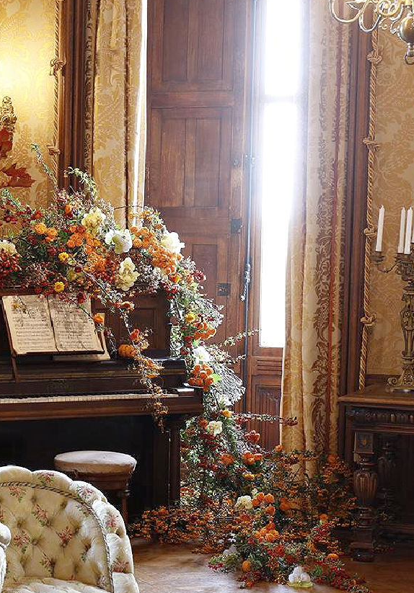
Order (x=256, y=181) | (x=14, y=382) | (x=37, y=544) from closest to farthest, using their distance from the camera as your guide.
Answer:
(x=37, y=544) → (x=14, y=382) → (x=256, y=181)

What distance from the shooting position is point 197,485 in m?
5.51

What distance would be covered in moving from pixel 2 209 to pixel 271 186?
2057 millimetres

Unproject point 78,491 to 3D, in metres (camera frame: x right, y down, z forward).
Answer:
(-0.39, 0.59, 3.10)

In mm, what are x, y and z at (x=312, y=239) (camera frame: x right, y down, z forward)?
(571, -308, 5543)

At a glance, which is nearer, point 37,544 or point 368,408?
point 37,544

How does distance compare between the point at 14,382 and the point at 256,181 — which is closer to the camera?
the point at 14,382

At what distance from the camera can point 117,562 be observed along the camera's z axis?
9.94 feet

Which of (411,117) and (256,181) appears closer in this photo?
(411,117)

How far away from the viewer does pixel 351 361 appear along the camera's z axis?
218 inches

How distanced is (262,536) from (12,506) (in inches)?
73.4

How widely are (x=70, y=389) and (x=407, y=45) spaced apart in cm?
251

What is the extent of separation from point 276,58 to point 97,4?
132 cm

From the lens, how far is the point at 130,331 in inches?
210

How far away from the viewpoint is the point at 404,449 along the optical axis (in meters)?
5.34

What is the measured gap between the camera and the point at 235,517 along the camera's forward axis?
5.12 m

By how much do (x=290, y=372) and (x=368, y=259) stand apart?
0.76 metres

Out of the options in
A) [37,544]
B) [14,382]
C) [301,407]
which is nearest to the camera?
[37,544]

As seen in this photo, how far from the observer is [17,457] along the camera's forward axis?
5070 millimetres

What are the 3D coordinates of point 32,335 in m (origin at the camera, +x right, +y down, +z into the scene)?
(-0.84, 0.19, 4.91)

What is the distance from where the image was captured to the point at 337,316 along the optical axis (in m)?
5.51

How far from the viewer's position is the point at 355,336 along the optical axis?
5.53 metres

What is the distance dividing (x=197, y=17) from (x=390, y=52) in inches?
73.8
